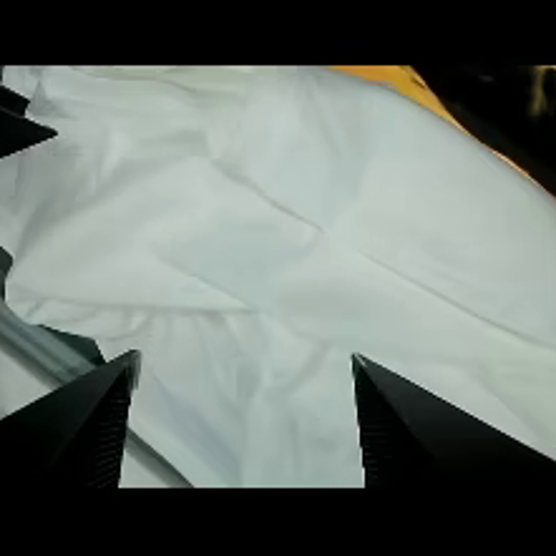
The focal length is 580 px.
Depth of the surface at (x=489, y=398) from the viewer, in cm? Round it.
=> 31 cm.
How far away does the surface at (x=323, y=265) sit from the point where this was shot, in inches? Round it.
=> 14 in.
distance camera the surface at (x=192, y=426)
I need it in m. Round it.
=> 0.44 m.
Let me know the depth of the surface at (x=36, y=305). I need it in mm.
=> 517 mm.
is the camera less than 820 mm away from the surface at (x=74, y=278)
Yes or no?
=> Yes.
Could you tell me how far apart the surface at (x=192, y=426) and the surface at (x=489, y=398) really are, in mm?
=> 227 mm.
